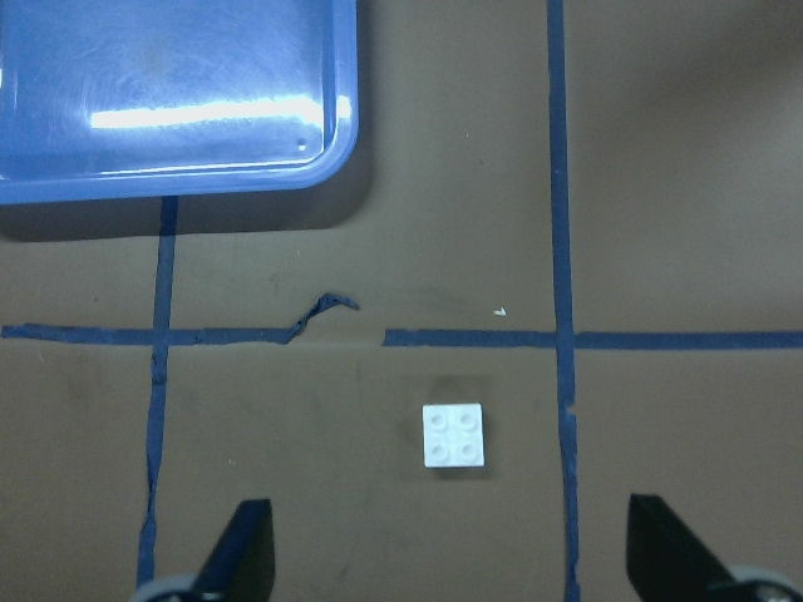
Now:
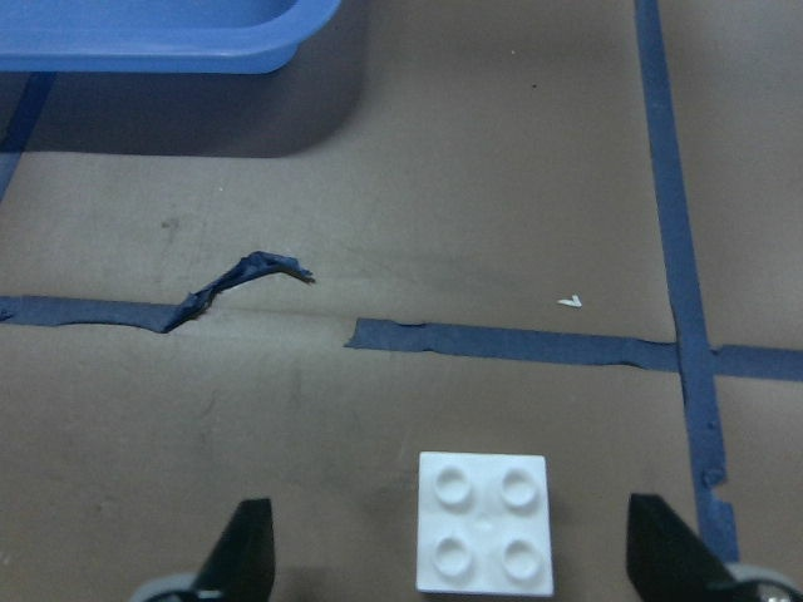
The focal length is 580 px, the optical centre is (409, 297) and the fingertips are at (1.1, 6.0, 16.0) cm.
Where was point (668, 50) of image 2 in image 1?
[568, 124]
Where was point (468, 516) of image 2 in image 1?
[445, 434]
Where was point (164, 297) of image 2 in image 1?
[280, 324]
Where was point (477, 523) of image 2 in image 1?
[449, 437]
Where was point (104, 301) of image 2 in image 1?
[248, 328]
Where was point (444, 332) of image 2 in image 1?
[432, 334]
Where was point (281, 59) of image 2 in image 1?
[326, 180]
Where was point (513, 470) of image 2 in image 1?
[465, 413]
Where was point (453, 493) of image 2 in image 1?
[438, 425]
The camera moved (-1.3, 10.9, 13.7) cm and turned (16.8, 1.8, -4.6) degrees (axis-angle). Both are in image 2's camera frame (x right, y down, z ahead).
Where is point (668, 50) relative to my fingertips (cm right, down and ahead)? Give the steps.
Match in image 1: (568, 124)
Lens distortion: small
Without the rotation = (568, 124) rotated by (-16.8, -1.8, 4.6) degrees = (549, 311)
Disparity in y = 311 - 50 = 261 px
Pixels from centre = 311 - 297 = 14 px
Depth = (focal length * move down - pixels from centre * move ahead) / disparity = (580 * 10.9 - 14 * 13.7) / 261 = (6322 - 191.8) / 261 = 6130.2 / 261 = 23.5 cm
Right of the camera = (x - centre x) * depth / focal length = (668 - 409) * 23.5 / 580 = 10.5 cm
Down from the camera = (y - centre y) * depth / focal length = (50 - 297) * 23.5 / 580 = -10.0 cm
From the fingertips = (right, down, depth) - fingertips = (10.5, -10.0, 23.5) - (1.1, 6.0, 16.0) = (9.4, -16.0, 7.5) cm
Between the fingers? no
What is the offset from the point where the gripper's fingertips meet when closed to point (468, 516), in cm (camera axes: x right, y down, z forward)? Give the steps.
Match in image 1: (445, 434)
Lens distortion: small
Without the rotation = (445, 434) rotated by (-16.8, -1.8, 4.6) degrees = (410, 635)
Disparity in y = 635 - 516 = 119 px
Pixels from centre = 635 - 297 = 338 px
Depth = (focal length * move down - pixels from centre * move ahead) / disparity = (580 * 10.9 - 338 * 13.7) / 119 = (6322 - 4630.6) / 119 = 1691.4 / 119 = 14.2 cm
Right of the camera = (x - centre x) * depth / focal length = (468 - 409) * 14.2 / 580 = 1.4 cm
Down from the camera = (y - centre y) * depth / focal length = (516 - 297) * 14.2 / 580 = 5.4 cm
From the fingertips = (right, down, depth) - fingertips = (1.4, 5.4, 14.2) - (1.1, 6.0, 16.0) = (0.3, -0.6, -1.8) cm
Between the fingers? yes
